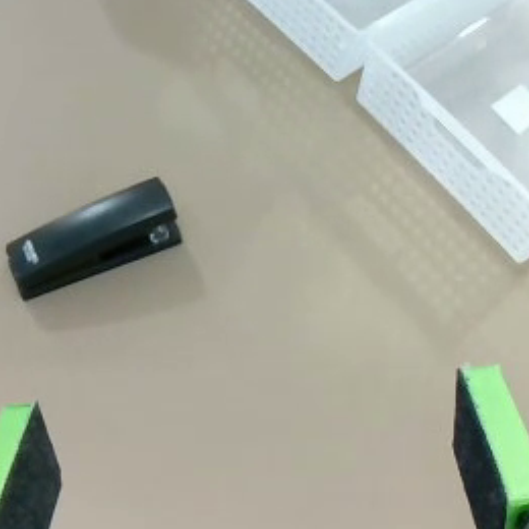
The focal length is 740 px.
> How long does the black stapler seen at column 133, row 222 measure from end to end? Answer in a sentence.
It measures roughly 11.5 centimeters.
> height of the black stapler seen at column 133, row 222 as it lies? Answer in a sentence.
It stands 5.1 centimeters high.
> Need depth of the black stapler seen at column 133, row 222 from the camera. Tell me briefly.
48.0 centimeters.
